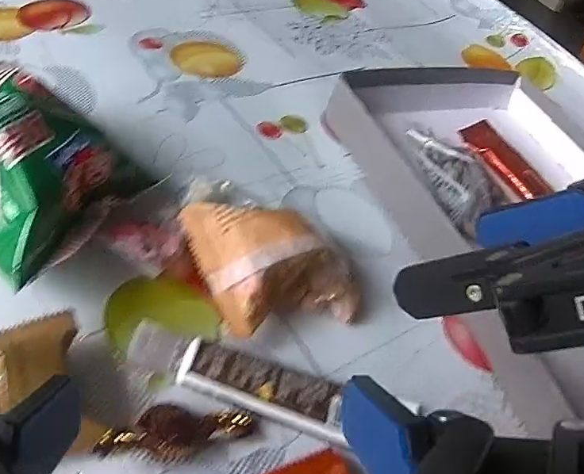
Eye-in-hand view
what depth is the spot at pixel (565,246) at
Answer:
About 140 mm from the camera.
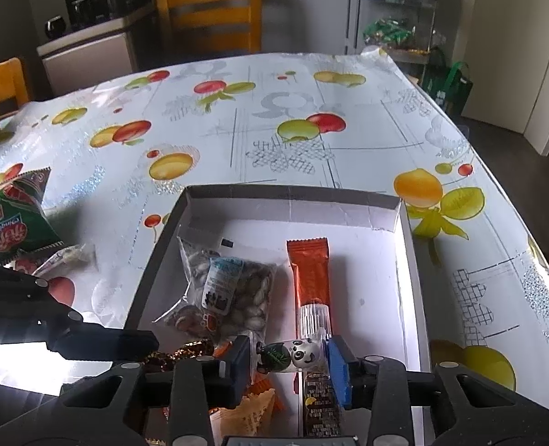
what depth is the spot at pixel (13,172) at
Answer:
About 437 mm from the camera.
